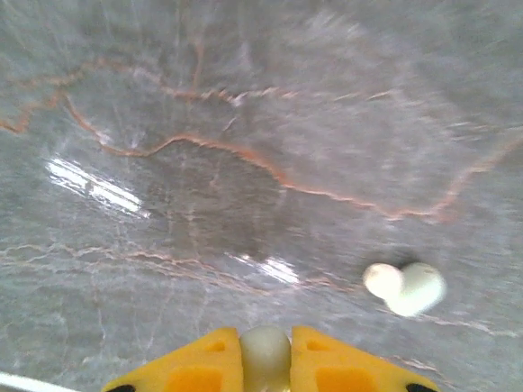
- If a radar at the camera scanned the scene, which of the loose earbud at pixel (408, 287) or the held earbud at pixel (265, 353) would give the shorter echo delay?
(a) the loose earbud (b) the held earbud
- b
- If someone pokes the left side of the loose earbud at pixel (408, 287) from the camera's perspective, does it slide farther or closer with respect to the held earbud at pixel (265, 353)?
(a) farther (b) closer
- a
- Camera's view: is rightward or leftward the way to push the loose earbud at pixel (408, 287) so it ends up touching the held earbud at pixel (265, 353)?
(a) rightward (b) leftward
- b
- With fake shallow focus locked on the nearest part of the scene, which of the held earbud at pixel (265, 353) or the loose earbud at pixel (408, 287) would look crisper?
(a) the loose earbud (b) the held earbud
- b
